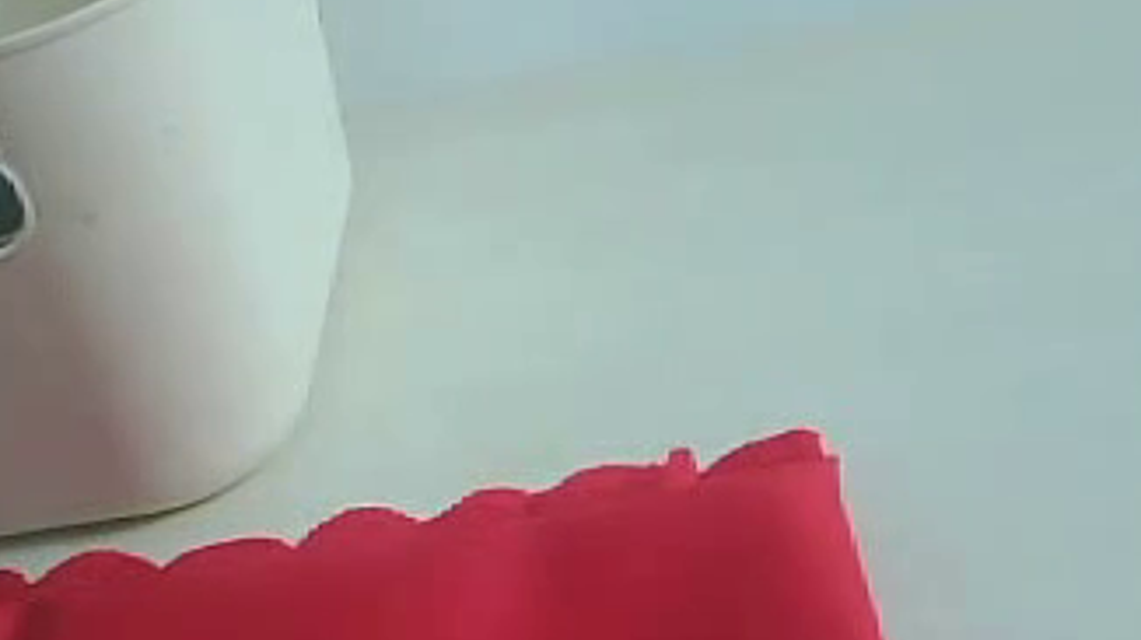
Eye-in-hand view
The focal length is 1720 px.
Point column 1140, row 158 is zero inches above the tabletop.
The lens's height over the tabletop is ten inches.
